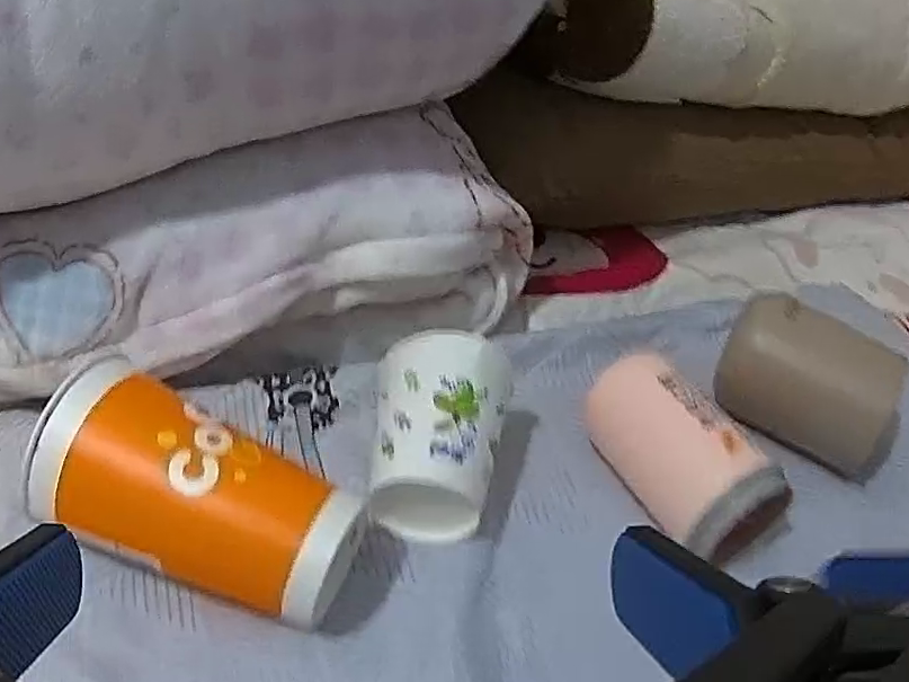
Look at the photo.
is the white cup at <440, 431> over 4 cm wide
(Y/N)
Y
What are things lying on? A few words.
a pale bluish-grey cloth
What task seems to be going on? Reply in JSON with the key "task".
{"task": "picking up or sorting cups with a gripper"}
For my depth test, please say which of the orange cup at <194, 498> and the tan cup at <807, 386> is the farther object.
The tan cup
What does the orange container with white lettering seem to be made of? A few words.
paper or thin card
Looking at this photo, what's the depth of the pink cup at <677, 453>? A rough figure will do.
38 cm
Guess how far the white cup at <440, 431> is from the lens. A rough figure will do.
38 cm
